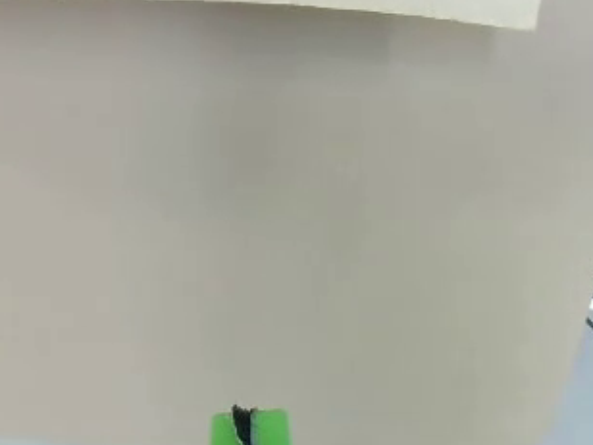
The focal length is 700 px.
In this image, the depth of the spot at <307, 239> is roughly 436mm.
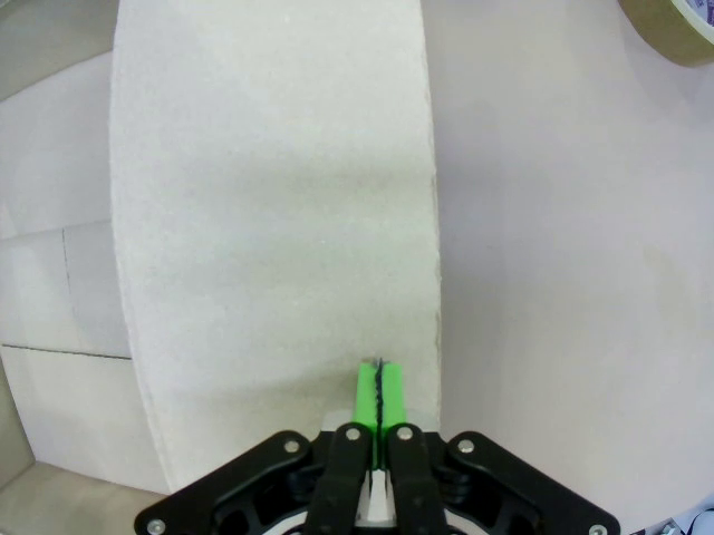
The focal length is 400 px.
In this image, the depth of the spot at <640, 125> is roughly 208mm.
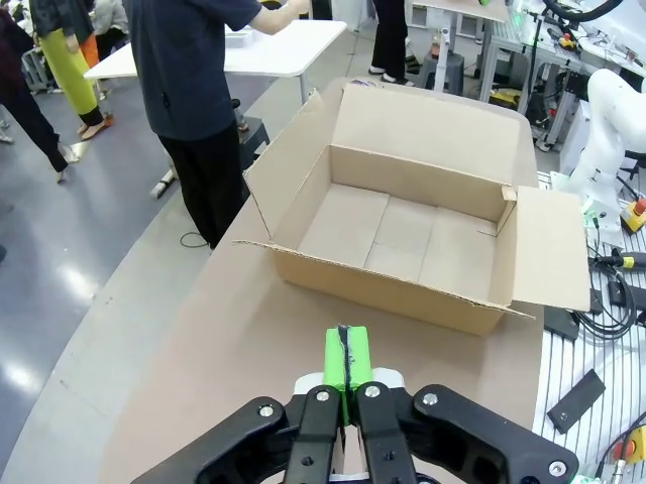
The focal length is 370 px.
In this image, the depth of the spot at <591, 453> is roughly 486mm.
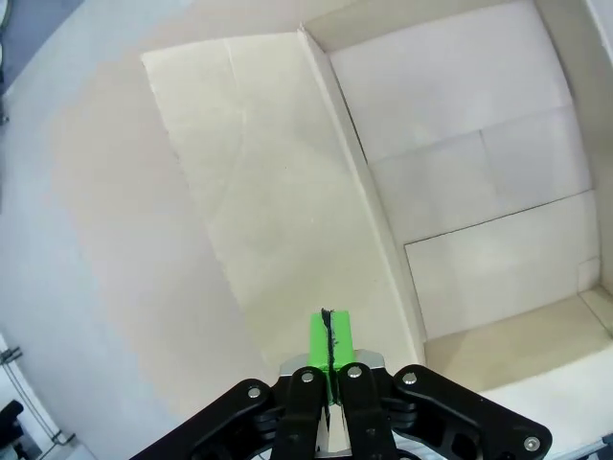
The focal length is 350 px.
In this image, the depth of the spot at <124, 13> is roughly 367mm.
